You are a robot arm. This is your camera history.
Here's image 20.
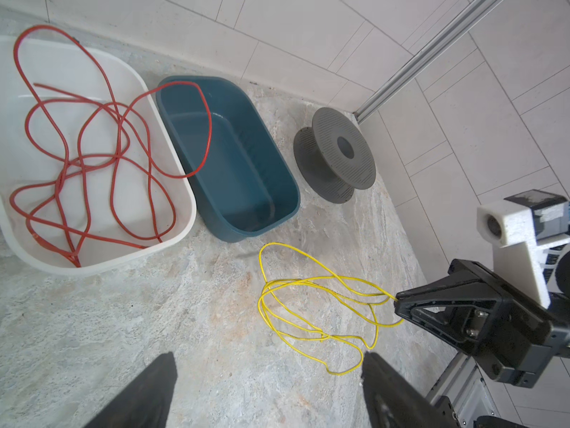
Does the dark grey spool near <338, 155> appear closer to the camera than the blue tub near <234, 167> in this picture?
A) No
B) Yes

A

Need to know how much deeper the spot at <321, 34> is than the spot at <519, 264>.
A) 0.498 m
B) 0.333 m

B

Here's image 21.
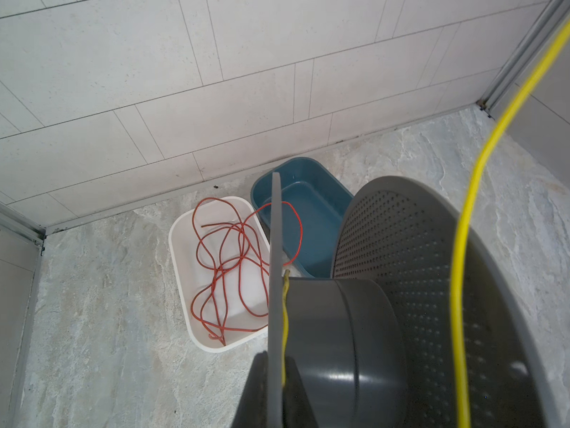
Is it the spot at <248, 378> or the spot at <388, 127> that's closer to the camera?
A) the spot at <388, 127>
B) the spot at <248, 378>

B

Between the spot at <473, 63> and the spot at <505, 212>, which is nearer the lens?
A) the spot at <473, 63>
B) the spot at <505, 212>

B

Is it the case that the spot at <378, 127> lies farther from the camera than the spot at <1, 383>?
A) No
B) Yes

B

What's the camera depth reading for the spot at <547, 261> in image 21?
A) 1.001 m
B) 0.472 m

B

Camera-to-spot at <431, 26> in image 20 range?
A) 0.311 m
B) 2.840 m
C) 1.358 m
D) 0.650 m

D

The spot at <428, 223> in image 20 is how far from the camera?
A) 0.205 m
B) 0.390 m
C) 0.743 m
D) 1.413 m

C

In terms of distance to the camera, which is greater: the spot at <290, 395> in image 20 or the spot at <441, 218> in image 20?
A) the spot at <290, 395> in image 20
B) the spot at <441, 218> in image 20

B

